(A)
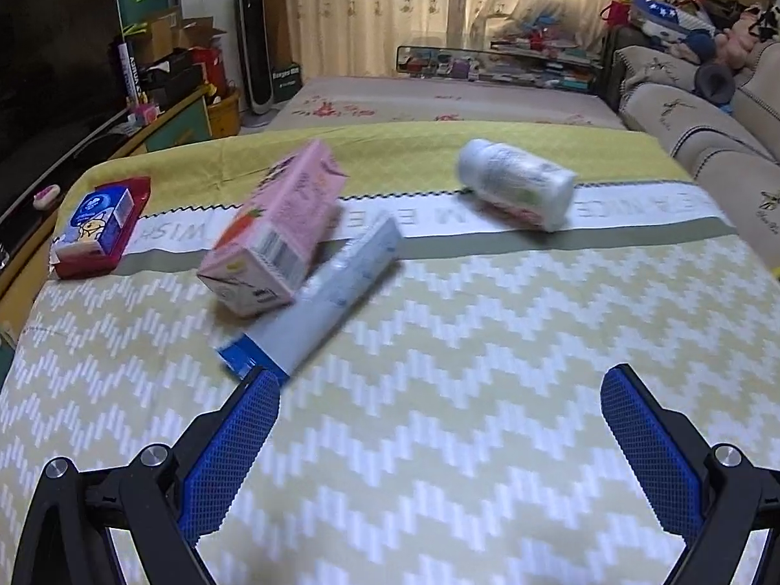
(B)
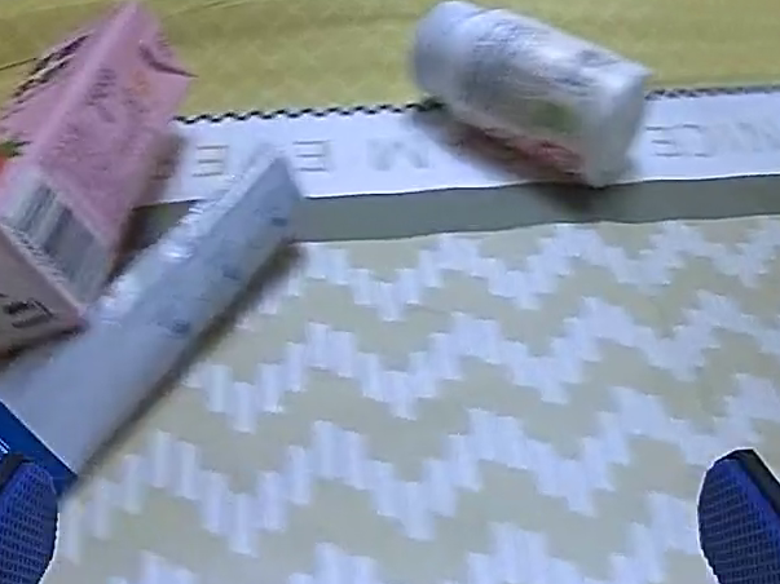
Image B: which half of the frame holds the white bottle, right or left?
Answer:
Right.
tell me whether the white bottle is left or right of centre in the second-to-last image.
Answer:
Right.
